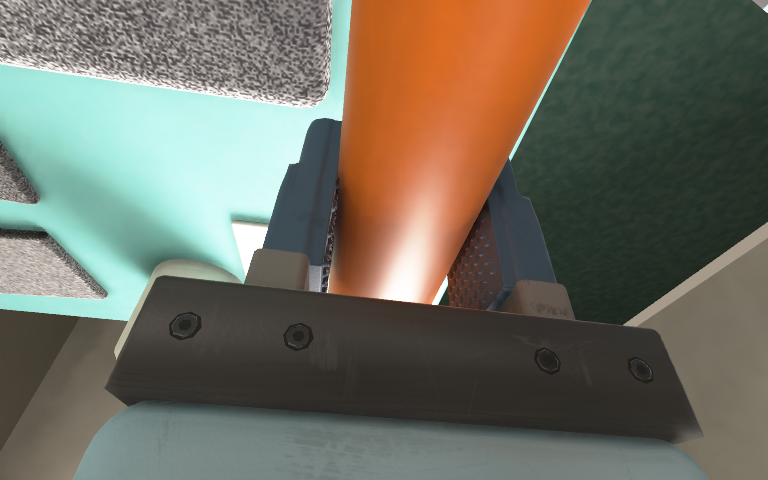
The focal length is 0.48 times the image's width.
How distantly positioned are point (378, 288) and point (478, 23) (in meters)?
0.075

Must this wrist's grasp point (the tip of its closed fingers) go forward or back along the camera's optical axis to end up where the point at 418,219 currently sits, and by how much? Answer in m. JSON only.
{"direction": "back", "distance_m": 0.043}

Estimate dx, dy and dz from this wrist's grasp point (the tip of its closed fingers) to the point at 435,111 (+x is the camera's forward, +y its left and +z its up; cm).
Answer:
(-6.4, -0.3, 0.1)

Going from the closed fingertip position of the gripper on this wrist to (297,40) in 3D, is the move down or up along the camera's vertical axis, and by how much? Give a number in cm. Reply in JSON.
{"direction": "up", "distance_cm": 17.6}

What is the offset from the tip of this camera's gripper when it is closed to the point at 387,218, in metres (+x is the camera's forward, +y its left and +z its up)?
(-0.041, 0.005, -0.016)

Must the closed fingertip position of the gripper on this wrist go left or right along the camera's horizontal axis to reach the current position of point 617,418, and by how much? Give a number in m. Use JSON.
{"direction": "right", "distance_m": 0.033}

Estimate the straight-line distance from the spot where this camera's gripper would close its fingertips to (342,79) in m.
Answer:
0.388

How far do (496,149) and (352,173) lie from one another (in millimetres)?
32

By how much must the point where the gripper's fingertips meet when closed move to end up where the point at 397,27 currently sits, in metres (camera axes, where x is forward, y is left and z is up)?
(-0.071, 0.003, 0.011)

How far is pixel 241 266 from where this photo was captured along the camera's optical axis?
31.61 inches

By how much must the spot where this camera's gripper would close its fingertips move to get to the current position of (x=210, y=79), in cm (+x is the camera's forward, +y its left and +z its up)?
(28.4, 19.3, 15.3)

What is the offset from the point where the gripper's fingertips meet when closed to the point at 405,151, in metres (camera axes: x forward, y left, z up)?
(-0.056, 0.001, -0.004)

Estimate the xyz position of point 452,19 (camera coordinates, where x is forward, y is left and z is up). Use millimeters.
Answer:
(54, -10, 31)

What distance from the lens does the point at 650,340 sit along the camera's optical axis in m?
0.073

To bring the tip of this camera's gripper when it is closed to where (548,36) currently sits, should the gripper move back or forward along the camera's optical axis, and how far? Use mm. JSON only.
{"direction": "back", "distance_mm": 72}

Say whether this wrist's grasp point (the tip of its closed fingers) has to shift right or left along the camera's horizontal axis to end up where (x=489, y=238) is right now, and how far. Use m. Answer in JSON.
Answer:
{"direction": "right", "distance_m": 0.021}

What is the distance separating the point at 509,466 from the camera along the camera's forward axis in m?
0.055

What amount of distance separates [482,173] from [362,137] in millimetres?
26

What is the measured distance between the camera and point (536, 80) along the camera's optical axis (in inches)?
2.58

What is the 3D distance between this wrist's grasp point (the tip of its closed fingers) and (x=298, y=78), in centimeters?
33.2
